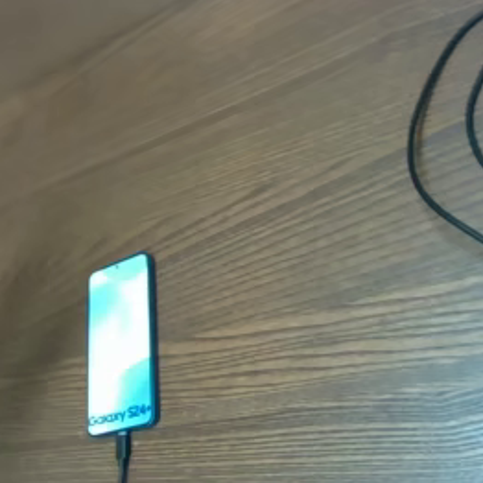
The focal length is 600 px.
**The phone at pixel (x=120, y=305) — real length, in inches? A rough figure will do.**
6 inches.

